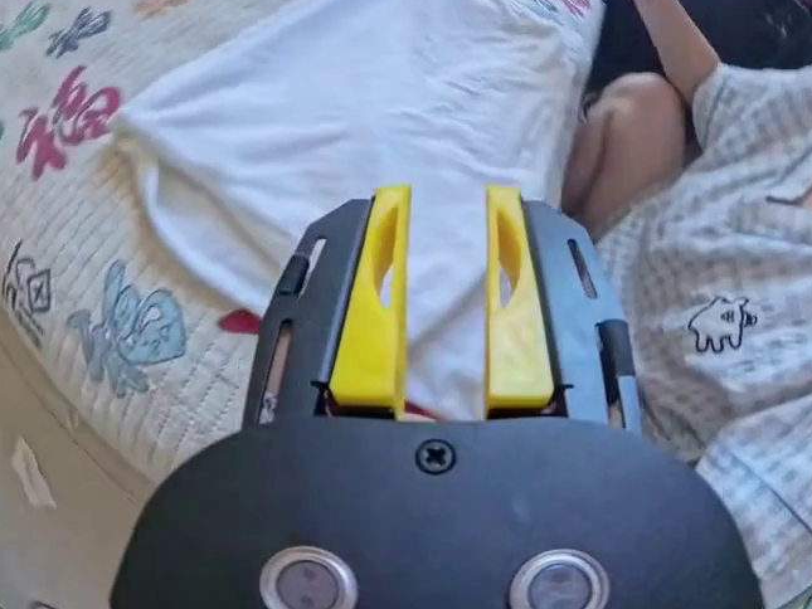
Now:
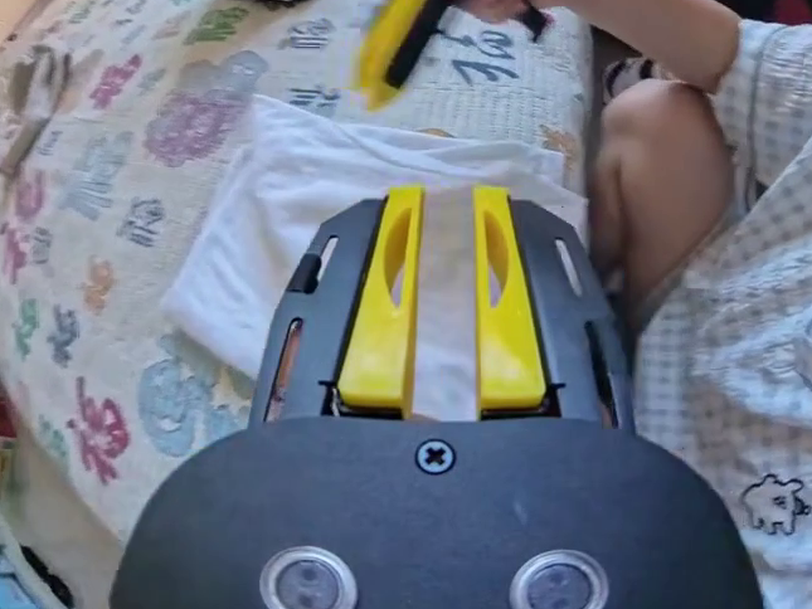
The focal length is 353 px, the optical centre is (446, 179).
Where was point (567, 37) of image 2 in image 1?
[593, 32]
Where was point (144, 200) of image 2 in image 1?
out of view
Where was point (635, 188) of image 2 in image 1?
[619, 133]
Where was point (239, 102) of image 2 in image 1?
out of view
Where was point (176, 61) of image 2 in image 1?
out of view
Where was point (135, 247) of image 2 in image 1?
out of view
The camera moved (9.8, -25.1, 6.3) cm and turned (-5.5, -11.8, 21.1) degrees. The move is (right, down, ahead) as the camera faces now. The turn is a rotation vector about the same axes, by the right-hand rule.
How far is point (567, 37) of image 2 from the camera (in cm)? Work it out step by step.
Same point in image 1: (593, 32)
Lens distortion: too large to triangulate
Depth by eye ≈ 47.9 cm
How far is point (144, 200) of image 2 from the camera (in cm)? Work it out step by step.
Same point in image 1: out of view, so can't triangulate
Depth by eye ≈ 34.8 cm
